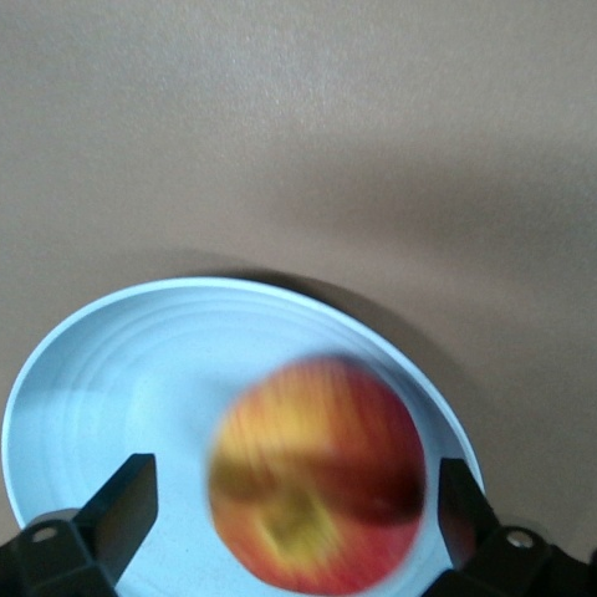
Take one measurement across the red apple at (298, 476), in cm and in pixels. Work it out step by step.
Actual span ≈ 6.9 cm
Endpoints: (208, 476), (424, 476)
Span in the image = 424 - 208 = 216 px
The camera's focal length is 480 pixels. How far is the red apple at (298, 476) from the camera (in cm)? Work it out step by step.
Depth = focal length · actual span / span in the image = 480 · 6.9 / 216 = 15.3 cm
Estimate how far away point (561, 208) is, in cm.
16.3
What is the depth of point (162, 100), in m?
0.172
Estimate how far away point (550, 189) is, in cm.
16.2
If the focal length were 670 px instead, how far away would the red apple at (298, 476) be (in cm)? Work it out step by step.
Depth = focal length · actual span / span in the image = 670 · 6.9 / 216 = 21.4 cm
